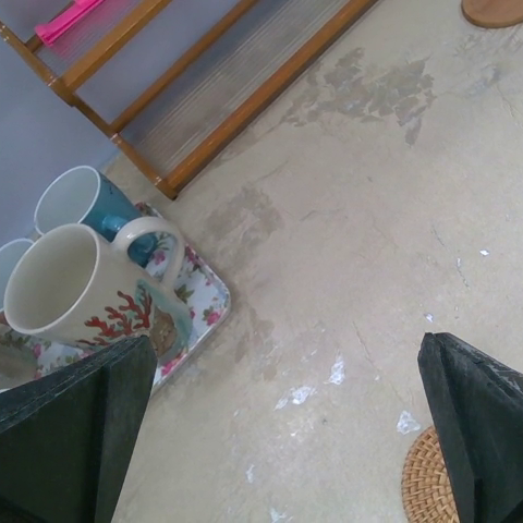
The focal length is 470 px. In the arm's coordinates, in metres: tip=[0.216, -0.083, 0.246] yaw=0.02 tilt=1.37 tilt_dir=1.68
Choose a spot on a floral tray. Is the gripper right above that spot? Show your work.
Floral tray: pixel (210, 300)
Spot straight below the gripper: (419, 449)
Gap right in the picture: about -0.189 m
Gap up in the picture: about 0.149 m
Picture right, in the arm's axes = (cos(yaw), sin(yaw)) = (cos(0.02), sin(0.02)) = (1.000, 0.020)
Picture up, in the arm's axes = (-sin(yaw), cos(yaw)) = (-0.020, 1.000)
Move = gap right * picture right + gap up * picture up = -0.189 * (1.000, 0.020) + 0.149 * (-0.020, 1.000) = (-0.192, 0.145) m
Target = tip + move = (0.216, -0.083) + (-0.192, 0.145) = (0.024, 0.062) m
Distance to move = sqrt((-0.192)^2 + 0.145^2) = 0.241 m
Lined up (within 0.02 m)? 0.241 >= 0.02, so no
